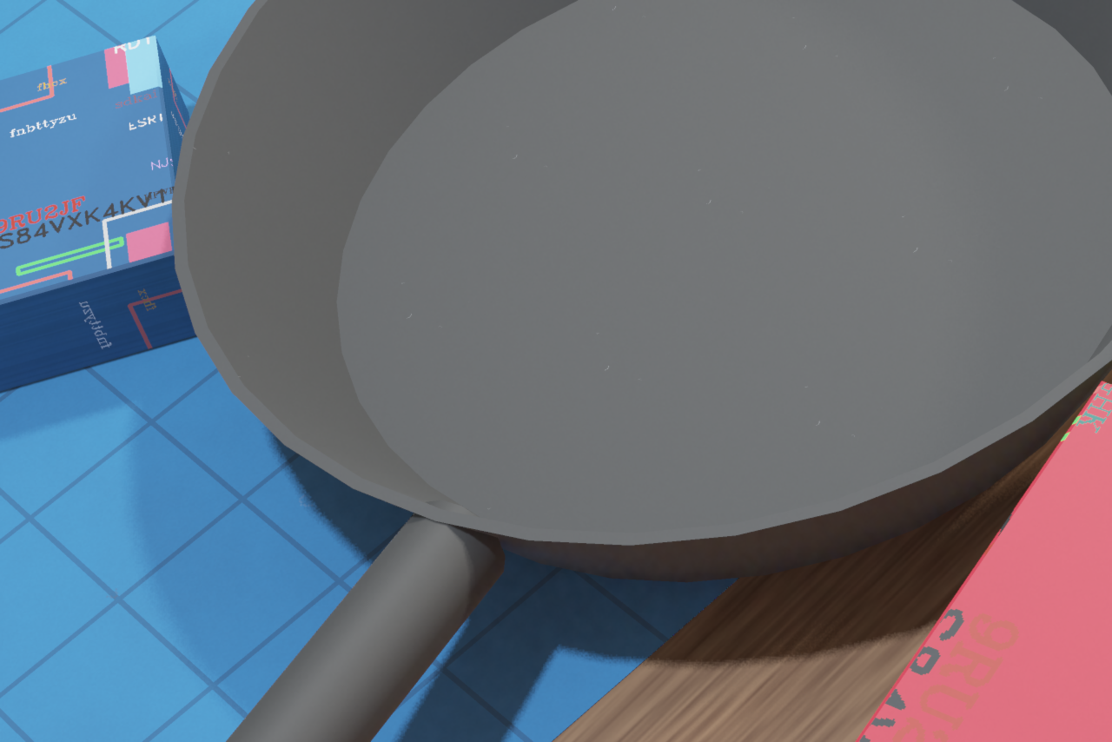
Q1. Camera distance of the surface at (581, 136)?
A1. Approximately 77.1 cm

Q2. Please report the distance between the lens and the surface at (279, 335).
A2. Approximately 72.3 cm

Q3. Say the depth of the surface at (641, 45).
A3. Approximately 78.7 cm

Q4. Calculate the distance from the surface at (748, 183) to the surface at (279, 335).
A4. Approximately 11.5 cm

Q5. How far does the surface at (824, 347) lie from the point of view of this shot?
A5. Approximately 71.2 cm

